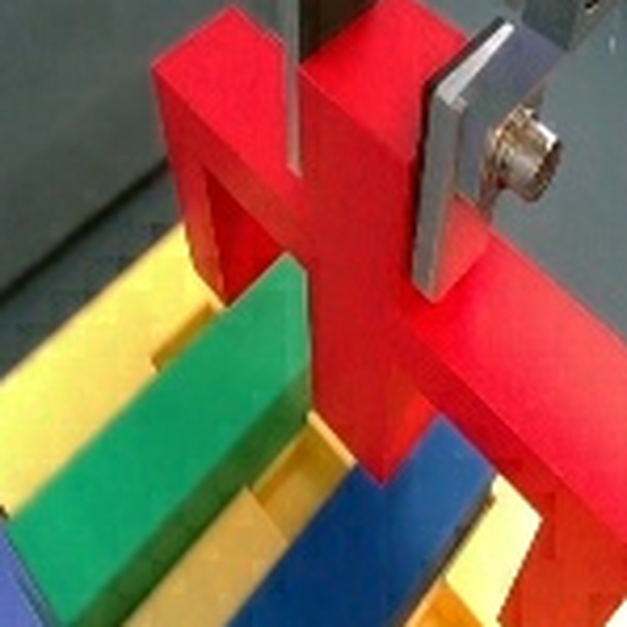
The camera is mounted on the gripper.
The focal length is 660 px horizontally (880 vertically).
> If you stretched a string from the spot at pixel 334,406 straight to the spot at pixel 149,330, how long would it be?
11.9 cm
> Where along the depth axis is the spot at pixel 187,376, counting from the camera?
24.8 cm
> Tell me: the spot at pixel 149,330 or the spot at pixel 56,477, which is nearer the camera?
The spot at pixel 56,477
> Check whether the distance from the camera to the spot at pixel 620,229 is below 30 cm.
No
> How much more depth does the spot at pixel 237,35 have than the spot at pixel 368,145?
6.7 cm
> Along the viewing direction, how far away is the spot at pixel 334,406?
20.2 cm
